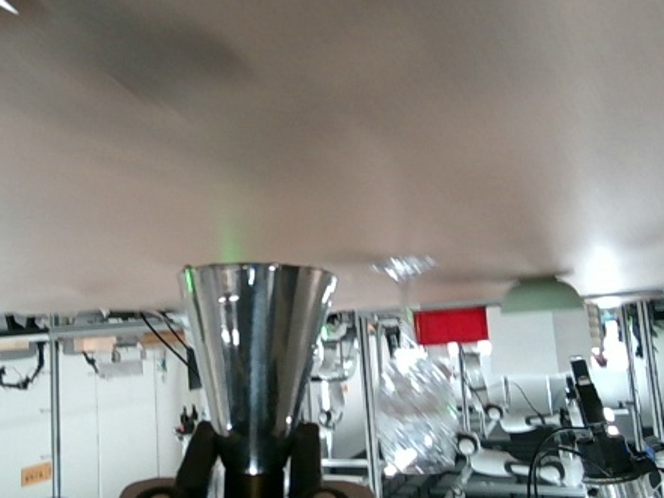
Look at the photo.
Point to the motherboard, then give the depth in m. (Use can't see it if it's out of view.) can't see it
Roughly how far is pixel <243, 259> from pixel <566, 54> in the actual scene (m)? 0.343m
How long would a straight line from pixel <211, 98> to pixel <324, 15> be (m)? 0.044m
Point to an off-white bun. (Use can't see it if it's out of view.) can't see it
